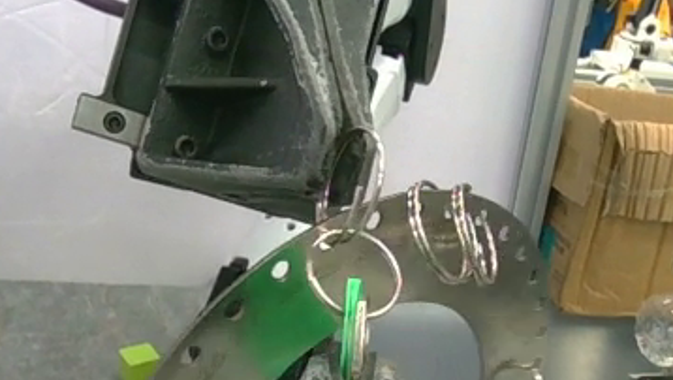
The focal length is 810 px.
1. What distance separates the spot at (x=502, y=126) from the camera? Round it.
About 31 inches.
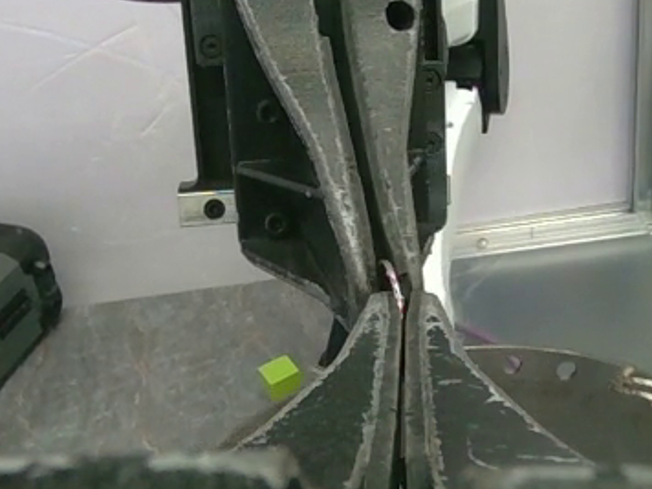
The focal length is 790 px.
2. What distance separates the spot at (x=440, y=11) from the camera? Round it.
About 9 inches.
